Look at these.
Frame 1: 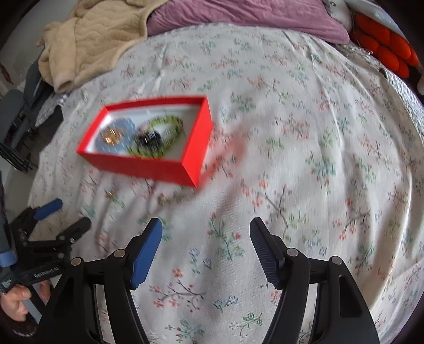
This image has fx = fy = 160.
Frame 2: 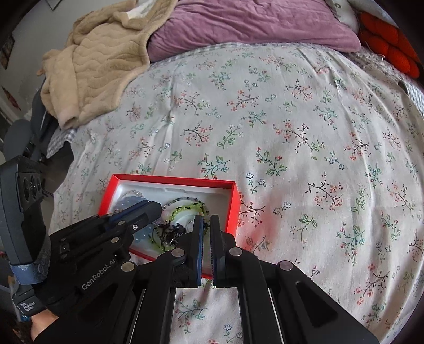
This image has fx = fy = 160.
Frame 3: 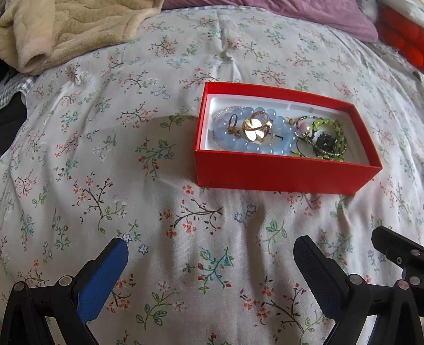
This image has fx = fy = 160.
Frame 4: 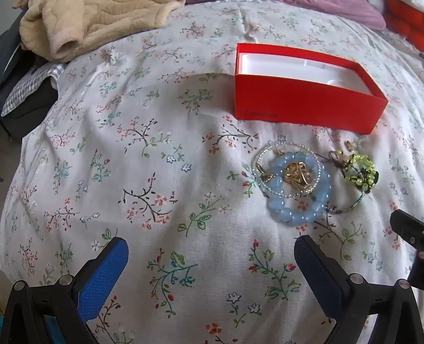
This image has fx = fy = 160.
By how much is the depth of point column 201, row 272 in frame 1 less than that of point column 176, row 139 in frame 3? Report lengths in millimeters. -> 49 mm
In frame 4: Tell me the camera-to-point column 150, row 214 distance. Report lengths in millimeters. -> 158 mm
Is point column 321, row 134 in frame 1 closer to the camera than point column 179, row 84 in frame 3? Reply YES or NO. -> YES
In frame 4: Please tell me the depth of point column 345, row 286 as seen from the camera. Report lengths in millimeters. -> 55 mm
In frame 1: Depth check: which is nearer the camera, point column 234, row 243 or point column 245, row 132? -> point column 234, row 243
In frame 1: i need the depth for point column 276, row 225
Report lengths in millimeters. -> 163 mm
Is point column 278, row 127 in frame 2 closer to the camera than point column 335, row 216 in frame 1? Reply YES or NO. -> NO
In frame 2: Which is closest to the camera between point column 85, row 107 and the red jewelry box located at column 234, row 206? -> the red jewelry box located at column 234, row 206
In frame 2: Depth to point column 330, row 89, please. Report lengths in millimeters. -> 227 mm
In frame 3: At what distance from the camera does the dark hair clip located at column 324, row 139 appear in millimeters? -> 161 mm
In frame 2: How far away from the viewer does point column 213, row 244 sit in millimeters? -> 89 mm
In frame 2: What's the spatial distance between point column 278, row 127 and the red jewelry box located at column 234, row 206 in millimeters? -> 162 mm
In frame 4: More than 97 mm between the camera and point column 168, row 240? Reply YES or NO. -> YES
